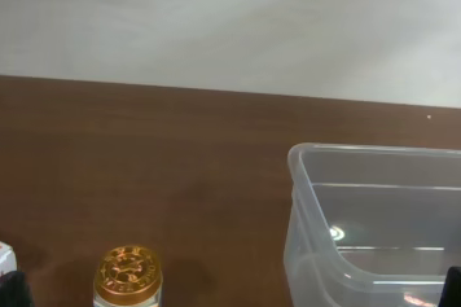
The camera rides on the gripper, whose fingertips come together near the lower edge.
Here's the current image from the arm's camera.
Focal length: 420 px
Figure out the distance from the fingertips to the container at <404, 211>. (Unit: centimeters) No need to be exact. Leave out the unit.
29
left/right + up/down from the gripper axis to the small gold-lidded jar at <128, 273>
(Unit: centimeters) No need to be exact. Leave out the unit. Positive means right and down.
(-7, 10)
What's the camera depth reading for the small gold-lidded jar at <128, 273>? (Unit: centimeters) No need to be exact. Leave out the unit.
24
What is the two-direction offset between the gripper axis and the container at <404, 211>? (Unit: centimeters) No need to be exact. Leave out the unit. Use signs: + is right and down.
(14, 13)
